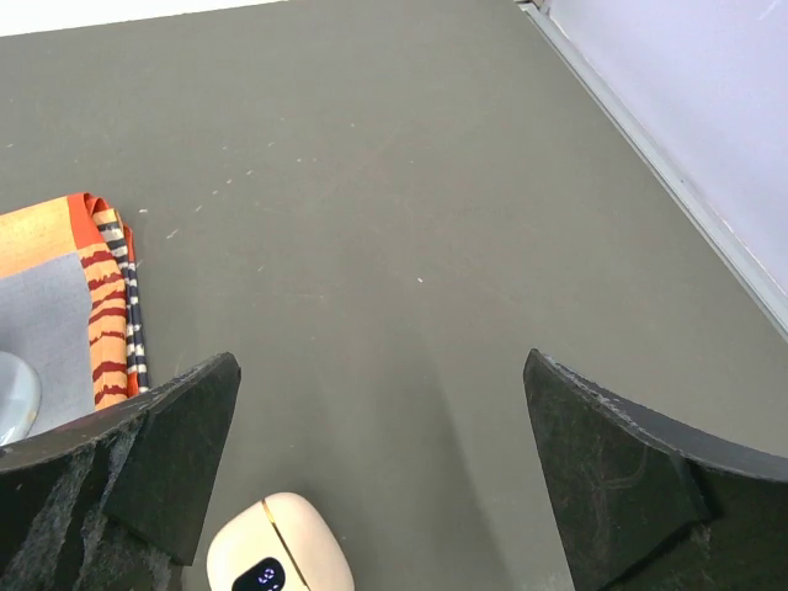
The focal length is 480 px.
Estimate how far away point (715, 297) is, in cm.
26.0
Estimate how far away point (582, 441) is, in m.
0.107
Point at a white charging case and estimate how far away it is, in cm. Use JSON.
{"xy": [277, 547], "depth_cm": 17.2}
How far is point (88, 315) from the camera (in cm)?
23.5
